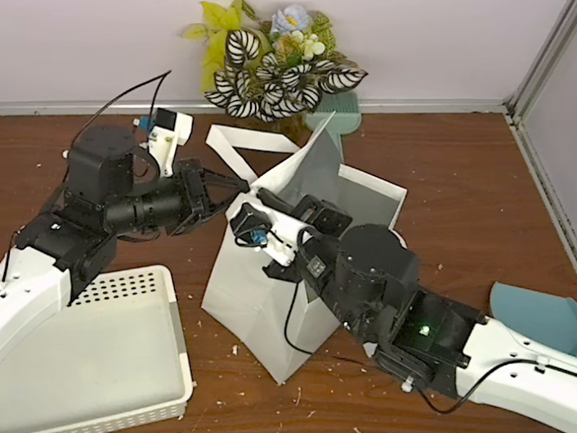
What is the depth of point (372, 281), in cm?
52.1
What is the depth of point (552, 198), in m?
1.147
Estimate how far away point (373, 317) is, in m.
0.567
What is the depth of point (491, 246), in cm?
102.6
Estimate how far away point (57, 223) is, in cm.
60.7
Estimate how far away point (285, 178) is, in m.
0.768
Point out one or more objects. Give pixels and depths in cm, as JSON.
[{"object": "artificial potted plant", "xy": [278, 68], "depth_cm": 94.7}]
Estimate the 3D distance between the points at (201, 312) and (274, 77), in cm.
38.8
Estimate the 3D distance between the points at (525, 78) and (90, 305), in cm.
95.3
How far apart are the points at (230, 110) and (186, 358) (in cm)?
37.6
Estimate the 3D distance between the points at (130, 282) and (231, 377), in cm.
20.8
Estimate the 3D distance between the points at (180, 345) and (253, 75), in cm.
42.5
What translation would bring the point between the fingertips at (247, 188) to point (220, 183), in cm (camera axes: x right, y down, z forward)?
-3.4, -0.7, -1.4
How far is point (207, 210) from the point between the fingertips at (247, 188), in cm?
7.8
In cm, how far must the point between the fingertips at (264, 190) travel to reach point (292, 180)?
7.8
